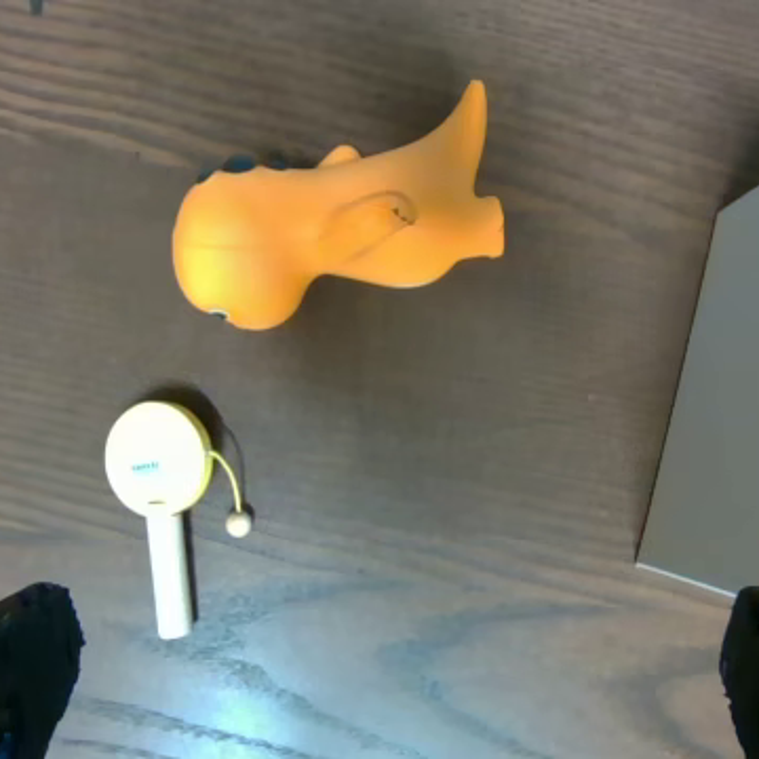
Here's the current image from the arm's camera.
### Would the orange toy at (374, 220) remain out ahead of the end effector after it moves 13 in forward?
No

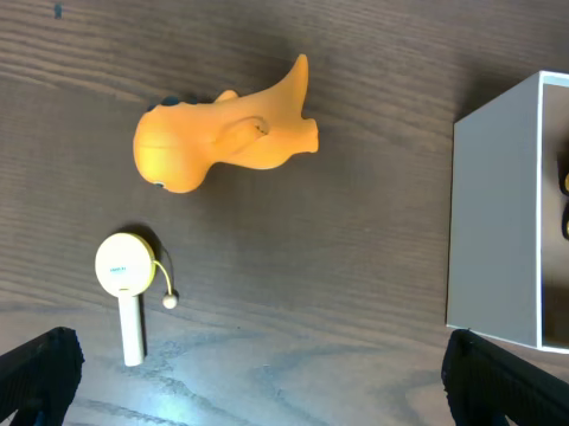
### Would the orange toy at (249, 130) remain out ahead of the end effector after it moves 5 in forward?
Yes

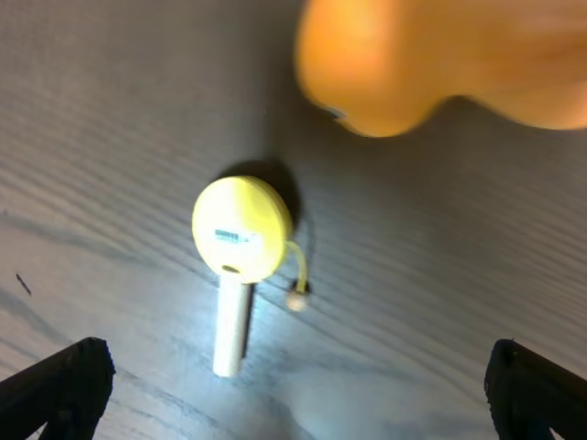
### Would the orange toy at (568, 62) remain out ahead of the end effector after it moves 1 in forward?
Yes

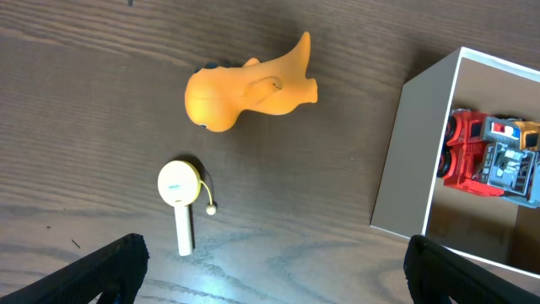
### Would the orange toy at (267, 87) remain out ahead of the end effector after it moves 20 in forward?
No

